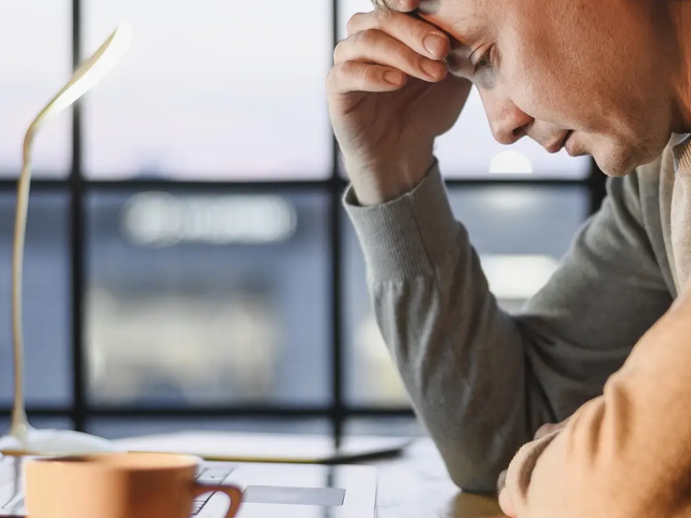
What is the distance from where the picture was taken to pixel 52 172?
2.23 metres

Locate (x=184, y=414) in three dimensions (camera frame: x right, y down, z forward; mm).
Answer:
(-311, 303, 2289)

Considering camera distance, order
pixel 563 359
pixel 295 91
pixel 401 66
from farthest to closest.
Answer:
pixel 295 91 → pixel 563 359 → pixel 401 66

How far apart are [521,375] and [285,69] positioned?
1.04m

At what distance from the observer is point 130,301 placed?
2.26 metres

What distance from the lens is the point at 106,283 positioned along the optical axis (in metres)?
2.25

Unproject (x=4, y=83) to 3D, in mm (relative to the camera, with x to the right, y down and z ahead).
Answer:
(-644, -335, 2242)

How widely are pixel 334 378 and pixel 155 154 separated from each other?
55 cm

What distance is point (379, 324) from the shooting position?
1.39m

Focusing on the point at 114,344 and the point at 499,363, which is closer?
the point at 499,363

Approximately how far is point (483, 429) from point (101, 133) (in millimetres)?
1188

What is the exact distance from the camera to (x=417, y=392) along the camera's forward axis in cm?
134

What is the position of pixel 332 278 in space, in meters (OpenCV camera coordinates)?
(-0.02, 0.04, 2.23)

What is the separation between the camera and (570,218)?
2210mm

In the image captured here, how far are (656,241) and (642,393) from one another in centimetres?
72

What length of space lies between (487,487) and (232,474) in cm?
28

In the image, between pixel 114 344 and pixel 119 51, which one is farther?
pixel 114 344

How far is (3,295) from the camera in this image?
229cm

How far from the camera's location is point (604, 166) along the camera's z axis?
1.20m

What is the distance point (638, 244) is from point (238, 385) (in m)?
1.04

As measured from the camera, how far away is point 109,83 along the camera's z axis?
7.26 feet

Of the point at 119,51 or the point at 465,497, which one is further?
the point at 119,51

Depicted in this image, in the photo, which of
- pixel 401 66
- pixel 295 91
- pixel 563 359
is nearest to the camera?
pixel 401 66
